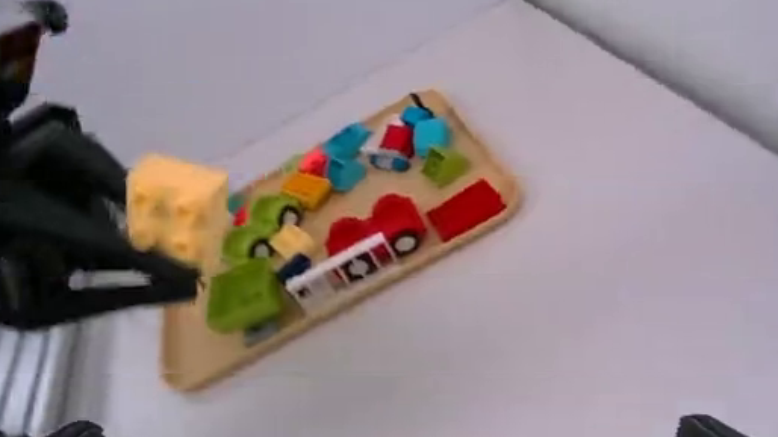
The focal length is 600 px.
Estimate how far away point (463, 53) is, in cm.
77.2
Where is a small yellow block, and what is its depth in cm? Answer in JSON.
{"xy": [311, 189], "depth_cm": 65.2}
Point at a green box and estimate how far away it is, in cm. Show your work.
Location: (245, 292)
Opposite edges: (207, 312), (277, 282)
Size in pixels = √((277 - 207)² + (312 - 282)²) = 76 px
True size ≈ 7.4 cm
Depth = focal length · true size / size in pixels = 600 · 7.4 / 76 = 58.4 cm
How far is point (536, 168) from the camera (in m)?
0.569
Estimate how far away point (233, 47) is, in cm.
76.5
